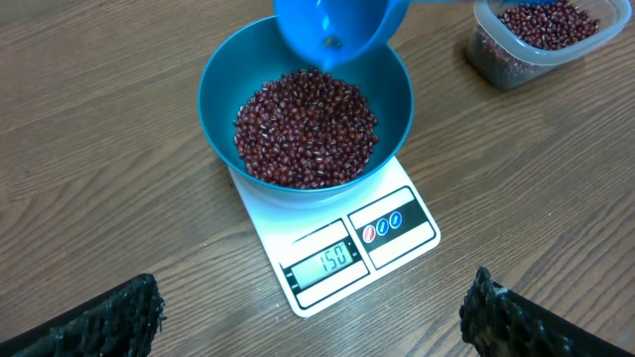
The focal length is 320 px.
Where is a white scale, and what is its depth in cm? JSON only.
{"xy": [338, 242], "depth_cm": 29.0}
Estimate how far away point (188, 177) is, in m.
0.328
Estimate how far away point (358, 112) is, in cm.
30.2
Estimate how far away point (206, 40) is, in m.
0.399
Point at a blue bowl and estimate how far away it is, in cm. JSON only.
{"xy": [250, 60], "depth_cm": 29.2}
